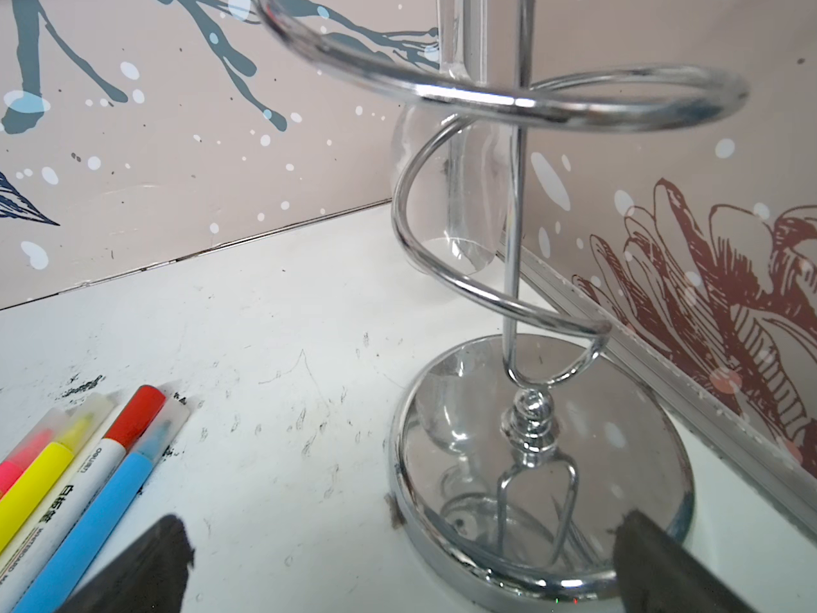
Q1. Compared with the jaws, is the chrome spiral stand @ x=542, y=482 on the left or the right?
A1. right

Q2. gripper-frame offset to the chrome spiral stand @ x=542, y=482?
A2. right 2.6 inches / down 3.1 inches / forward 3.2 inches

